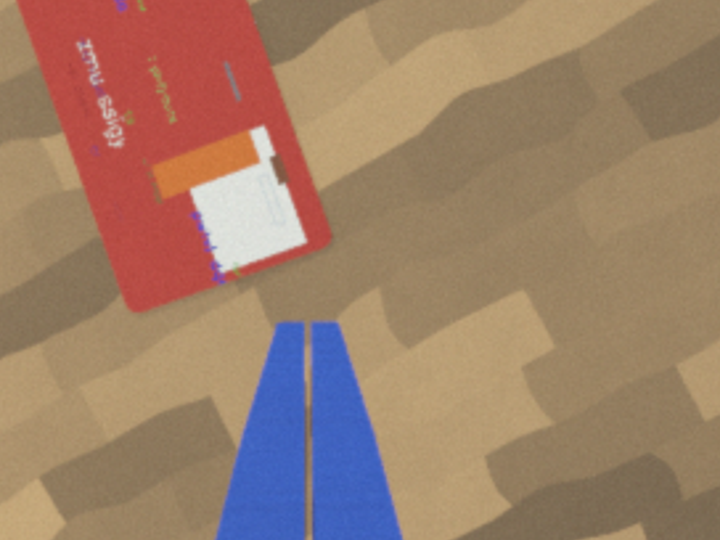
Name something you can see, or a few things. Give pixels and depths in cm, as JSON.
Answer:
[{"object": "card", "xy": [173, 115], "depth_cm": 21.6}]

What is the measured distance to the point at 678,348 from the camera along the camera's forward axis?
217mm

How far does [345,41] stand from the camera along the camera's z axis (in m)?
0.211

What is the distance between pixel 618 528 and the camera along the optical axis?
0.224m

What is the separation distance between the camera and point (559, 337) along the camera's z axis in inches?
8.60

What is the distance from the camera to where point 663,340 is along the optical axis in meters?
0.217

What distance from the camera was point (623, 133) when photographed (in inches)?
8.27

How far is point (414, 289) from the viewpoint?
0.219 m
